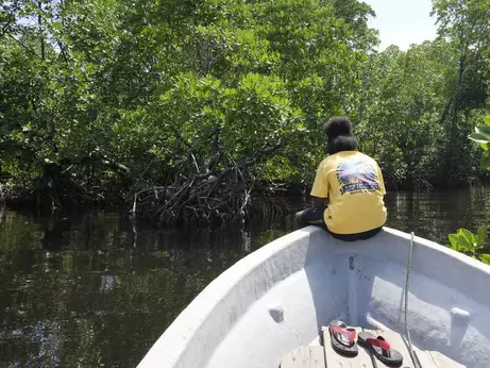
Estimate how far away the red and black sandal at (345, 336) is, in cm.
243.0
